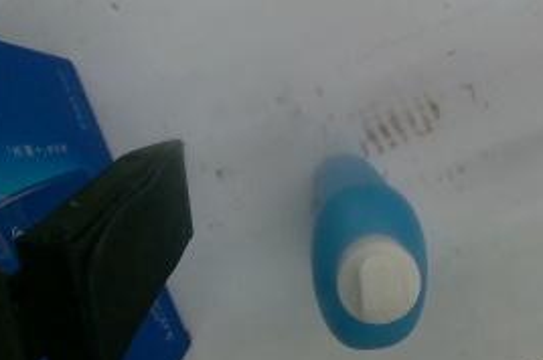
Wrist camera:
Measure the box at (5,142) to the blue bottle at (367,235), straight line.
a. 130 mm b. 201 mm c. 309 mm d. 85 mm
b.
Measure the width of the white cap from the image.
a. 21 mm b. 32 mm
b.
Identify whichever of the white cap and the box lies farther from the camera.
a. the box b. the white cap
a.
